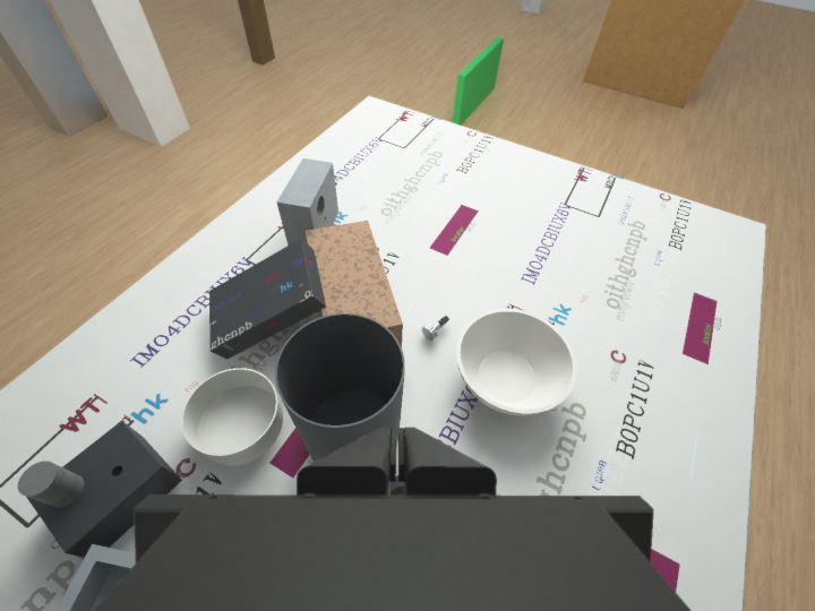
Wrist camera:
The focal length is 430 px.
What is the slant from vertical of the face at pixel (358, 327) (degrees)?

1

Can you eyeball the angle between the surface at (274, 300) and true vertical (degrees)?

64

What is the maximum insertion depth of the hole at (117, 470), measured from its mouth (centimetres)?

0.5

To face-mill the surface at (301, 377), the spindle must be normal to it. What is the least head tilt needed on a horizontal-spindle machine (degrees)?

1

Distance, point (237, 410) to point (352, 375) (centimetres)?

9.2

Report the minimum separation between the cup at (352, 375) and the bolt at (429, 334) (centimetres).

6.6

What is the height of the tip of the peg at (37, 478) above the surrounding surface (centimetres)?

2.7

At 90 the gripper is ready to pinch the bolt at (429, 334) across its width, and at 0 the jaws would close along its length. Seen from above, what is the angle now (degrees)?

43

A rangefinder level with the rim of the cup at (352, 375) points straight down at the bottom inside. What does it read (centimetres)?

9.9

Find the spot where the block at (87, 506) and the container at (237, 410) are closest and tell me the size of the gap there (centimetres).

1.9

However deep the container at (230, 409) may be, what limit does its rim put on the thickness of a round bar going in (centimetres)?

6.2

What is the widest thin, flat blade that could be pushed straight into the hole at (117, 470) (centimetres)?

0.6

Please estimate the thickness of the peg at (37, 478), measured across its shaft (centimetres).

1.9

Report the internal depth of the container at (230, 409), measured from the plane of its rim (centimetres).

2.5

